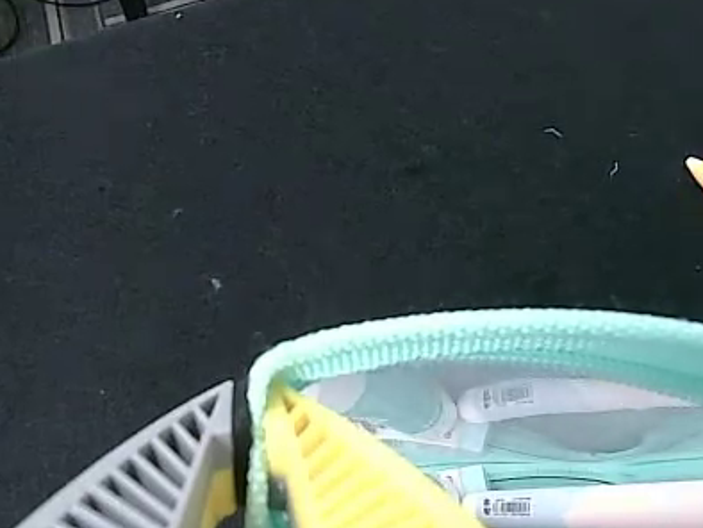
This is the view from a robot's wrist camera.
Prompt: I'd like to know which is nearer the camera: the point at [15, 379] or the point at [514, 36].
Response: The point at [15, 379].

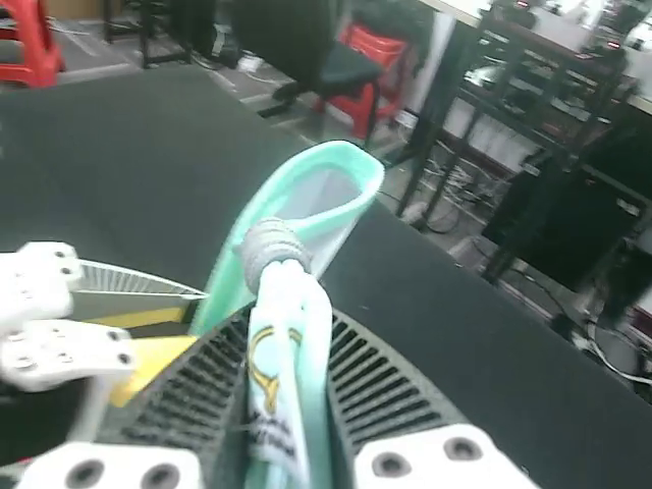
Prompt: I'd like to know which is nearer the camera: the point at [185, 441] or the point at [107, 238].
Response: The point at [185, 441].

